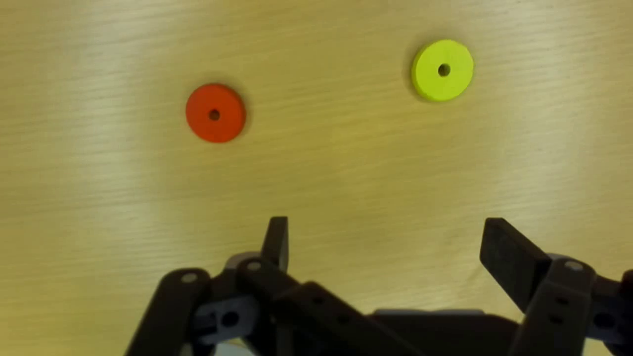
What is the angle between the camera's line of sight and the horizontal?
73 deg
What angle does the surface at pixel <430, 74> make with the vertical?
87 deg
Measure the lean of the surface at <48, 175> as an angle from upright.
90 deg
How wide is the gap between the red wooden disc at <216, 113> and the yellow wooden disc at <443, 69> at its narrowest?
105 mm
